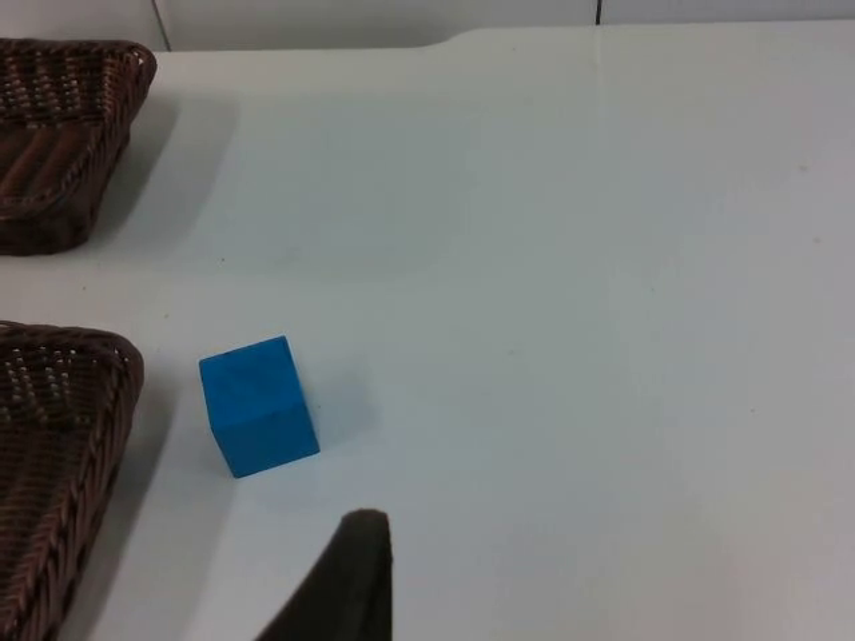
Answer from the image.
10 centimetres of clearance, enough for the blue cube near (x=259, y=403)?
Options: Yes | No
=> Yes
